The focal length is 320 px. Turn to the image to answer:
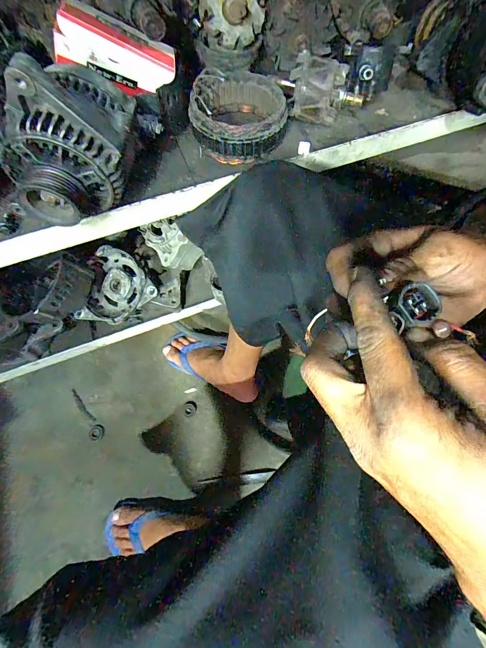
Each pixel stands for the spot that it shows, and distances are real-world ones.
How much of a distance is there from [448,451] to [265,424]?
629 millimetres

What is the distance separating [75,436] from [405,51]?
939 mm

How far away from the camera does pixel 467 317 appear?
0.814 ft

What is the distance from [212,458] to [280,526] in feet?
1.588

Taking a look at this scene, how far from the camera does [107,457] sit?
74.6cm

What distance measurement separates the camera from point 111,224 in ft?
1.322

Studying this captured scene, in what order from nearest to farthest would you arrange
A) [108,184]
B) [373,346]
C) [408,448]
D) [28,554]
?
1. [408,448]
2. [373,346]
3. [108,184]
4. [28,554]

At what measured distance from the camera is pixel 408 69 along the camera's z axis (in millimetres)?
446

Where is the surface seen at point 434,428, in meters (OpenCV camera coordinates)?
(0.080, 0.044, 0.139)

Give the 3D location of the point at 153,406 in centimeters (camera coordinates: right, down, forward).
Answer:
(-20.9, 19.0, 77.3)

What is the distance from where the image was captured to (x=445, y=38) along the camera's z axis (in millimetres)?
417

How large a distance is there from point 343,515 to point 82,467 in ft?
2.147

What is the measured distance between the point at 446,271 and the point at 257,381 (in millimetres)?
556

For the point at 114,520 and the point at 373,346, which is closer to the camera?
the point at 373,346

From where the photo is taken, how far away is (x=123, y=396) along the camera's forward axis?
2.574 ft

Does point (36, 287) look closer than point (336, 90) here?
No

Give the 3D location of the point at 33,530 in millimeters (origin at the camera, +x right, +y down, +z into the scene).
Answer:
(-420, 409, 679)

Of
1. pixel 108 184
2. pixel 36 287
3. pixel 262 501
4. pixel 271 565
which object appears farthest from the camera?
pixel 36 287

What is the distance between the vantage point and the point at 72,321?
63.6cm

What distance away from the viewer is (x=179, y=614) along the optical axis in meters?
0.221

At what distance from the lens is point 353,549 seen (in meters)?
0.251

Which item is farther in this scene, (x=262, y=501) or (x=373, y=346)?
(x=262, y=501)

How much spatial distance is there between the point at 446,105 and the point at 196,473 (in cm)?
82.0
